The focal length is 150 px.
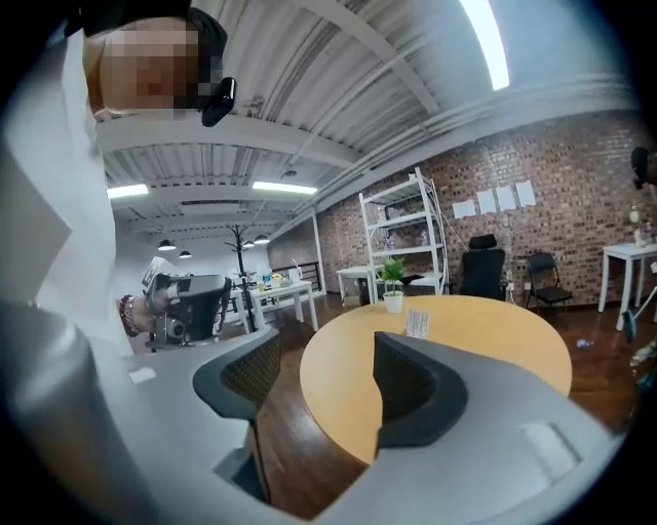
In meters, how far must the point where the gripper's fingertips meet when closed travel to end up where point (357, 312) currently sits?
0.863

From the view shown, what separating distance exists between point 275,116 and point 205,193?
2309mm

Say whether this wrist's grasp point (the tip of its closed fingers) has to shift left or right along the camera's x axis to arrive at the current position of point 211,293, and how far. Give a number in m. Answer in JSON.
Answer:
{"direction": "left", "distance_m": 0.148}

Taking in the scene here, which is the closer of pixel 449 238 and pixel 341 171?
pixel 449 238

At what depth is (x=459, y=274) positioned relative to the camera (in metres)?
1.871

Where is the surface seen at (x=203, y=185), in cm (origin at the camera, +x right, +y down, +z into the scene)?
(-269.2, -153.1, 266.0)

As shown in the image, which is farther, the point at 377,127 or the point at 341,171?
the point at 341,171

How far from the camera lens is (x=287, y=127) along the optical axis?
1.833 metres

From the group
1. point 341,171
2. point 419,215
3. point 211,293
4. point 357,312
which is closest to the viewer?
point 211,293

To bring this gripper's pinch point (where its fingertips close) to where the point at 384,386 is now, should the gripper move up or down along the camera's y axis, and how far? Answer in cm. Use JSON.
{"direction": "down", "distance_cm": 3.7}

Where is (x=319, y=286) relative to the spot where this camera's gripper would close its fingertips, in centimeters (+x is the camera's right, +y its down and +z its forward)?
(-22.6, 89.4, 449.1)

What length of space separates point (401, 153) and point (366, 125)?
792 mm

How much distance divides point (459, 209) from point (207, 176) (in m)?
4.482

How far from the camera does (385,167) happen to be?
8.703 feet

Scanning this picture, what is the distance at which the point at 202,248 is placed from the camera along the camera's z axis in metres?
4.236

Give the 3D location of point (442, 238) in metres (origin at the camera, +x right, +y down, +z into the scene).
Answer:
(1.743, -0.255, 2.010)

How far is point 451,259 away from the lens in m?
1.969

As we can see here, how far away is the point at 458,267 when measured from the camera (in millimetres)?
1884

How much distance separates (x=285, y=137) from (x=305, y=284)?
214.6cm

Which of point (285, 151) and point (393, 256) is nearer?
point (285, 151)

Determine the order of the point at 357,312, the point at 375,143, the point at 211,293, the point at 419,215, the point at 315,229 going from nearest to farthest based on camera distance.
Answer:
the point at 211,293, the point at 357,312, the point at 419,215, the point at 375,143, the point at 315,229

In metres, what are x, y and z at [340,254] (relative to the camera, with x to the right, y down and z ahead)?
(0.332, -0.014, 3.971)

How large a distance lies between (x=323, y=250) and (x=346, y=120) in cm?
327.4

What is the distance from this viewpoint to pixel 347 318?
83.1cm

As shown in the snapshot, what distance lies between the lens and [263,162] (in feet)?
8.413

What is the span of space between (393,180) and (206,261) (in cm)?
567.0

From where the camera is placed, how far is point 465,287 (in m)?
1.494
